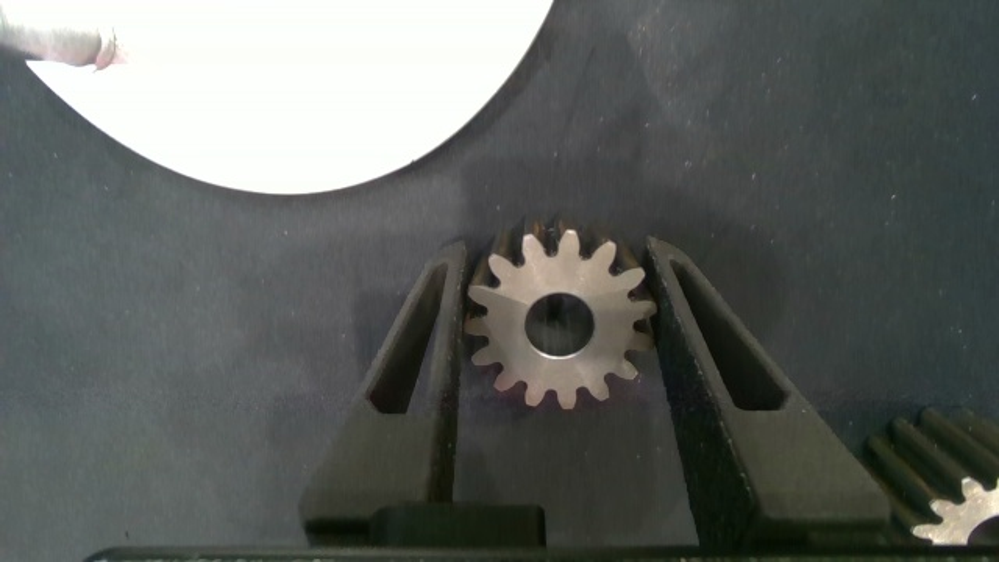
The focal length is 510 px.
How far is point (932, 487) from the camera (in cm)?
12.6
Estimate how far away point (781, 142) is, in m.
0.12
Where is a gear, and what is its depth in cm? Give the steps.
Position in the image: (564, 311)
Opposite edges: (554, 390), (568, 226)
Span in the image = √((568 - 554)² + (390 - 226)²) = 165 px
Physical span ≈ 3.9 cm
Distance from the camera = focal length × physical span / span in the image = 510 × 3.9 / 165 = 12.1 cm
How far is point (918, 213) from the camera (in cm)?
12.1
